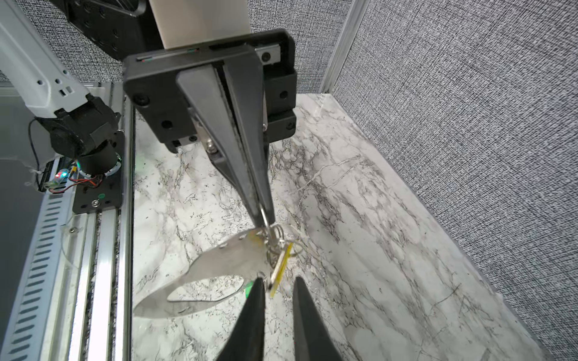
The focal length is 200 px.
Question: My fingers vs the yellow tag located at (281, 268): how far apart, left to right? Tell me briefly.
Answer: 0.002 m right or so.

Question: Depth reading at the yellow tag located at (281, 268)? Tell me briefly.
Answer: It's roughly 0.099 m from the lens.

